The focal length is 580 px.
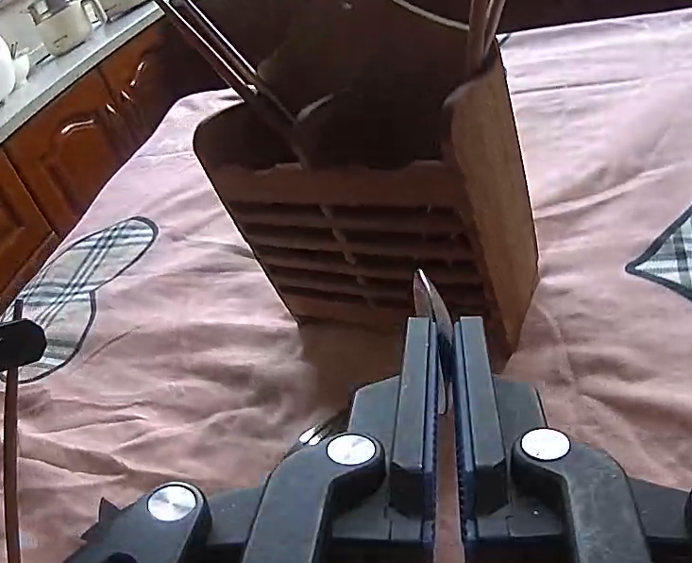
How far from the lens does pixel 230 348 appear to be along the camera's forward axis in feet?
1.201

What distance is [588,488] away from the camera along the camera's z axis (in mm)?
71

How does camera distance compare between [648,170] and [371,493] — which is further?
[648,170]

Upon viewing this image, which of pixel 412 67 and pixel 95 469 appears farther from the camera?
pixel 95 469

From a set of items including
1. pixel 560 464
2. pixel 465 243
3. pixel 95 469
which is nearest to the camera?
pixel 560 464

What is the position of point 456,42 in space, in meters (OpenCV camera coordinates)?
(0.049, -0.107, 0.243)

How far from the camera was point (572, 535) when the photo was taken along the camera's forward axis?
0.210 feet

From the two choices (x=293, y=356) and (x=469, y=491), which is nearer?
(x=469, y=491)

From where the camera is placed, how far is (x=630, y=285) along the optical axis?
0.928 feet

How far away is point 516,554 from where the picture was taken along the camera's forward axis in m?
0.072

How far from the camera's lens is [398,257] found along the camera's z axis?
27.4cm

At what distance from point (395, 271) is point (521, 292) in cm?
6.9

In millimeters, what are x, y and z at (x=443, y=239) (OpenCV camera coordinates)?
(42, -18, 250)

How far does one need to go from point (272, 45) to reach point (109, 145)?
52.7cm

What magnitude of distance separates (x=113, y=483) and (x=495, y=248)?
25.1cm

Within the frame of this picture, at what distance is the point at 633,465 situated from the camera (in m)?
0.214

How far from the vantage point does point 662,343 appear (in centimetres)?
24.9

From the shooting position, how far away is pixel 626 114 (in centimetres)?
39.0

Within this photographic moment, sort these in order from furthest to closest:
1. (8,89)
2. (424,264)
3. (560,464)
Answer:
(8,89) > (424,264) > (560,464)

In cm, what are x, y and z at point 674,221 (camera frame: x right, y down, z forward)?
(19.1, -3.0, 30.1)

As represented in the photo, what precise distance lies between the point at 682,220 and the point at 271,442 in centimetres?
26.3

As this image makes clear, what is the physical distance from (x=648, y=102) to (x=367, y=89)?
254mm

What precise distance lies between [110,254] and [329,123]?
340mm
